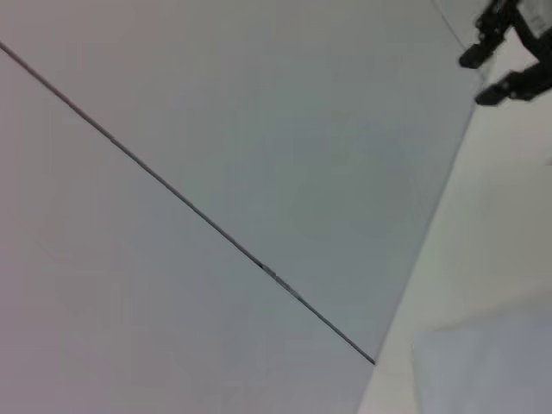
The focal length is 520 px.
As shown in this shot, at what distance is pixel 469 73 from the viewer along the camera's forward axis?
0.647 meters

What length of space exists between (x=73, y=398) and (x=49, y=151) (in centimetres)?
16.0

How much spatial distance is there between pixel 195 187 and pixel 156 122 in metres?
0.057

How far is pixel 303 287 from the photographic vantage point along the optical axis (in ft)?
1.521

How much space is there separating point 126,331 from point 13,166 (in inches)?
5.19

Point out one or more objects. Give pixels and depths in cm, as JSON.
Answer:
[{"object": "bag", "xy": [492, 366], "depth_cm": 42.3}]

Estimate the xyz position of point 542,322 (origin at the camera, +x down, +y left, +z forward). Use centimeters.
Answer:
(8.9, -21.4, 41.7)

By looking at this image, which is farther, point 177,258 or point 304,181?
point 304,181

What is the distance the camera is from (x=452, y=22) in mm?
632

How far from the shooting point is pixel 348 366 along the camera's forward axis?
0.489 meters

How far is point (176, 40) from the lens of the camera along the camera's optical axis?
0.404 metres

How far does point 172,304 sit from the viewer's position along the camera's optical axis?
38.8 centimetres

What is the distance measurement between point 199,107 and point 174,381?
0.208m

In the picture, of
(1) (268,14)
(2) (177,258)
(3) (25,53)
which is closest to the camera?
(3) (25,53)

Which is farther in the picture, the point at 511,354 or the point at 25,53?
the point at 511,354

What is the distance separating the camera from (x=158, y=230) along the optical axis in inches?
15.17

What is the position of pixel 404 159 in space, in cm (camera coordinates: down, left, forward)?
(-5.3, -14.3, 56.0)

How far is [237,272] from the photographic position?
424 millimetres
